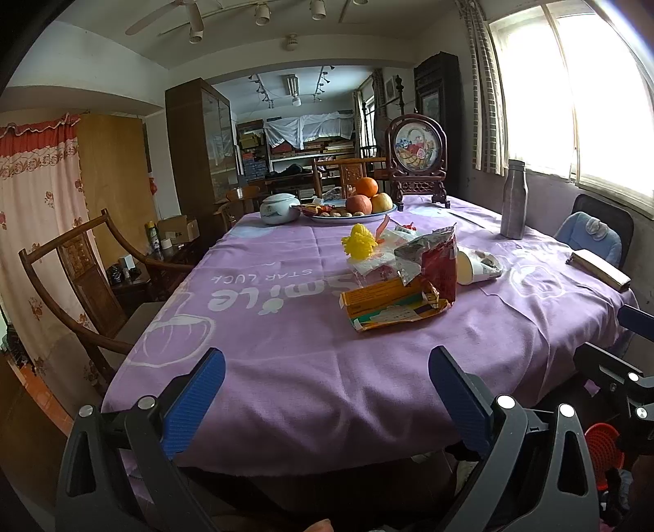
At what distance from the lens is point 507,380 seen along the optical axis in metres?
0.188

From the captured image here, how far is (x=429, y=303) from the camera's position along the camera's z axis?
0.284m

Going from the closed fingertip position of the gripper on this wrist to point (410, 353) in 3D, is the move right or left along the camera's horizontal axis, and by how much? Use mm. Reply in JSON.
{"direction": "right", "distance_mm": 81}

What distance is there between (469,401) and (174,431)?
0.102 metres

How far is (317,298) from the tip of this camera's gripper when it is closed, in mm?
233

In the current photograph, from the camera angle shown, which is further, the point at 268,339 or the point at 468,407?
the point at 268,339

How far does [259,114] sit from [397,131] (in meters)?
4.832

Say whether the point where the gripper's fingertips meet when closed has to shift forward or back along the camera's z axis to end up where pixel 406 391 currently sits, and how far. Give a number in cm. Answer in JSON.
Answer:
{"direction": "forward", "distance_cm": 6.2}

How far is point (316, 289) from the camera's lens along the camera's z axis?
0.386 m

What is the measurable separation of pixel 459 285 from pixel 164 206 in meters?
2.762

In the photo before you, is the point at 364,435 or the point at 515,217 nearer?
the point at 364,435

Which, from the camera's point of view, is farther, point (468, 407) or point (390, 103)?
point (390, 103)

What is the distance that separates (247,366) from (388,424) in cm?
15.0

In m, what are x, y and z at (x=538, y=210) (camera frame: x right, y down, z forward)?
(1.261, -0.410, 1.079)

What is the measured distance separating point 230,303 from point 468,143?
1.998 metres

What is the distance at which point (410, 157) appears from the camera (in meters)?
0.802

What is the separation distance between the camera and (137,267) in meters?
1.620

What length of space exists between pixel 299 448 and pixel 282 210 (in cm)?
69.3

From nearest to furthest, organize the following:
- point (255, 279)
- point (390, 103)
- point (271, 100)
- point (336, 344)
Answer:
point (336, 344), point (255, 279), point (390, 103), point (271, 100)

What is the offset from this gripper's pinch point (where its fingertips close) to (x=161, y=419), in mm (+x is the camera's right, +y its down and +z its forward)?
(-55, 12, -71)

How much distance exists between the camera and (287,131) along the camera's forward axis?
4.565 metres

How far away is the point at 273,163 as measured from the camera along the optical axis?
15.842 ft

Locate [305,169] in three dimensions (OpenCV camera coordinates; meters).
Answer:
(-0.390, -1.872, 4.029)

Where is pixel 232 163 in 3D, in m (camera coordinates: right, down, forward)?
(-1.319, -1.572, 3.028)

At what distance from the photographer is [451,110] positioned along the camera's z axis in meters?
1.475

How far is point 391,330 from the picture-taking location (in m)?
0.274

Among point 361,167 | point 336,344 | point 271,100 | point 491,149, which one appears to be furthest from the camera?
point 271,100
